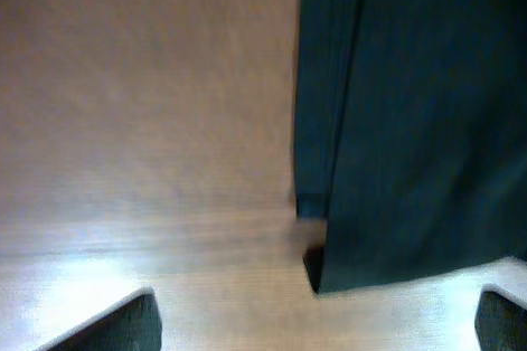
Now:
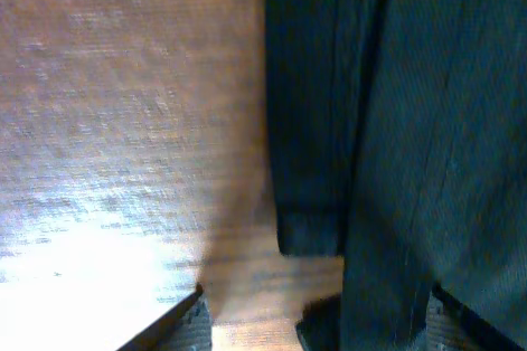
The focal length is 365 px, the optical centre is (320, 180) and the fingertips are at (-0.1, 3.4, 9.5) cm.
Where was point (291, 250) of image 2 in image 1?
[302, 215]
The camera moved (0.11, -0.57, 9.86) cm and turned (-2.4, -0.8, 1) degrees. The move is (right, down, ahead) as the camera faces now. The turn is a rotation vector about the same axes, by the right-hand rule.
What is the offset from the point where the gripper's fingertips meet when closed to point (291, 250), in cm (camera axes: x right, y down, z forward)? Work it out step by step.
Same point in image 1: (302, 215)
Lens distortion: small
Without the rotation = (302, 215) rotated by (2.4, 0.8, -1) degrees = (308, 200)
Shift in y = 200 - 250 = -50 px
Pixels from centre = 200 - 180 = 20 px
Depth = (focal length · move down - pixels from centre · move ahead) / shift = (365 · (-0.57) - 20 · 9.86) / (-50) = (-208.05 - 197.2) / (-50) = -405.25 / (-50) = 8.1 cm
Right of the camera = (x - centre x) · depth / focal length = (291 - 320) · 8.1 / 365 = -0.6 cm
Down from the camera = (y - centre y) · depth / focal length = (250 - 180) · 8.1 / 365 = 1.6 cm
From the fingertips = (right, down, depth) - fingertips = (-0.6, 1.6, 8.1) - (-0.1, 3.4, 9.5) = (-0.5, -1.8, -1.4) cm
Would closing now pinch that exact spot? no
